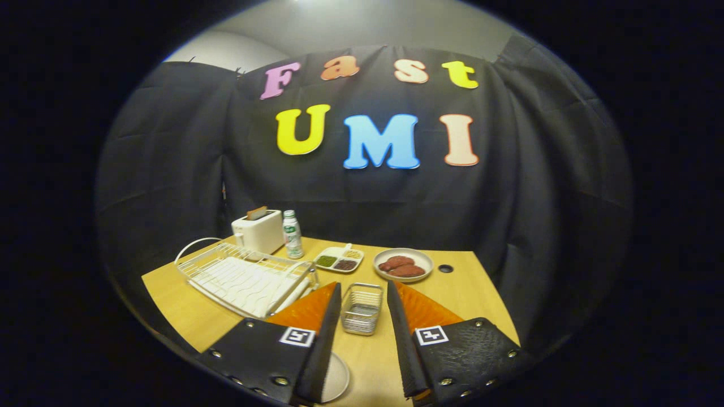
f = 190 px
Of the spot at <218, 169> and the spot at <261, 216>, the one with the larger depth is the spot at <218, 169>.
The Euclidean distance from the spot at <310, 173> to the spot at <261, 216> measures 14.1 inches.
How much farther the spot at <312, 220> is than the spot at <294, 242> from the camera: 12.3 inches.
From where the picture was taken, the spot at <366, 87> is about 29.5 inches away.
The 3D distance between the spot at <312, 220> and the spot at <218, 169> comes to 28.5 inches.
